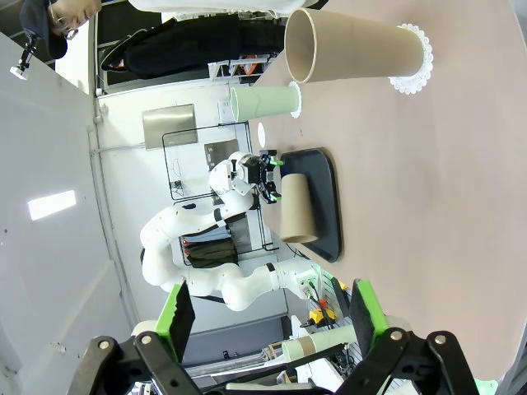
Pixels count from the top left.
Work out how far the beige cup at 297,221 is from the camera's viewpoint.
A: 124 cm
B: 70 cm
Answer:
B: 70 cm
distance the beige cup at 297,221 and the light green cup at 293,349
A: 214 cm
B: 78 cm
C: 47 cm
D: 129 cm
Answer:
C: 47 cm
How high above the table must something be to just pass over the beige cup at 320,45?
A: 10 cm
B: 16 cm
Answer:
B: 16 cm
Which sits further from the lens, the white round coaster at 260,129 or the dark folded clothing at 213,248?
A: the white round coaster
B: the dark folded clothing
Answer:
B: the dark folded clothing
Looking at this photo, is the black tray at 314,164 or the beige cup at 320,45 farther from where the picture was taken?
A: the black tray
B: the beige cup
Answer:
A: the black tray
